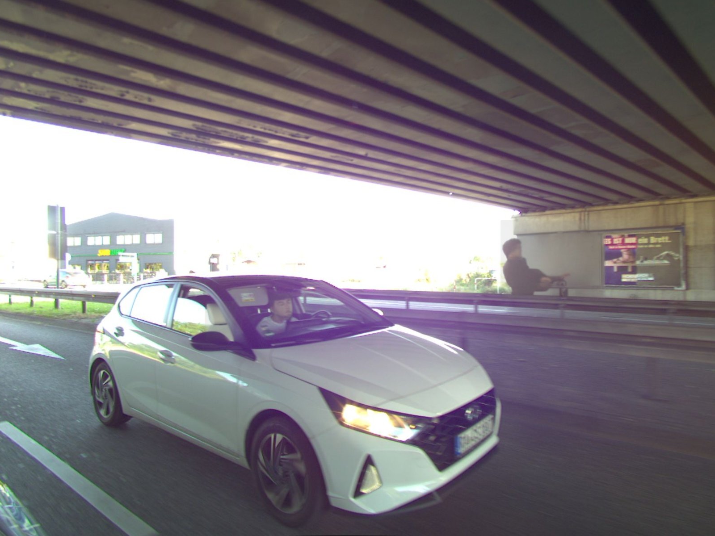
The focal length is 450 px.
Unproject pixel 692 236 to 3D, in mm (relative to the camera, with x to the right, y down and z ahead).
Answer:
(15184, -1413, 20547)

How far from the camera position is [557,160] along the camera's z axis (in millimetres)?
15075

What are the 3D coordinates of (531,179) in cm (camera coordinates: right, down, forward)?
(700, -347, 1809)

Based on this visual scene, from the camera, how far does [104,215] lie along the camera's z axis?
54003 mm

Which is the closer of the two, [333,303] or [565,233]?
[333,303]

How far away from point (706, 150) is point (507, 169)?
6.87m

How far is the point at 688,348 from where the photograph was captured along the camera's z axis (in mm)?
3977

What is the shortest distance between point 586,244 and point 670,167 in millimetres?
7556

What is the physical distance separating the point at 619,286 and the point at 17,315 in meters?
25.0

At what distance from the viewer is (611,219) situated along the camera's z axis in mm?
22570

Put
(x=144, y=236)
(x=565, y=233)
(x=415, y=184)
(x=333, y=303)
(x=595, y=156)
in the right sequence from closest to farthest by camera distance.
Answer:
(x=333, y=303) → (x=595, y=156) → (x=415, y=184) → (x=565, y=233) → (x=144, y=236)

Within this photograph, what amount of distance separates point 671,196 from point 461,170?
11.8 meters

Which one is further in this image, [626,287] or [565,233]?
[565,233]

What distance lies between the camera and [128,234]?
5295 cm

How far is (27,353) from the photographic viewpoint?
777cm

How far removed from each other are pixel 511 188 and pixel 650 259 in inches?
318

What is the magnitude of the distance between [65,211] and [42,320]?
4.66 metres

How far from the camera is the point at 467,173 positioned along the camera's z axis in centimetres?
1674

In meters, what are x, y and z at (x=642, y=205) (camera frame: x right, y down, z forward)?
(13.71, -2.91, 21.73)

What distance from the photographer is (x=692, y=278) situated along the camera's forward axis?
20.5 m

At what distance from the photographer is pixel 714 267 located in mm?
20013

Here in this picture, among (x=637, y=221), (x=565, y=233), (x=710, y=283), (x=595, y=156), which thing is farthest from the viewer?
(x=565, y=233)

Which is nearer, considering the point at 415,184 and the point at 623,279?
the point at 415,184
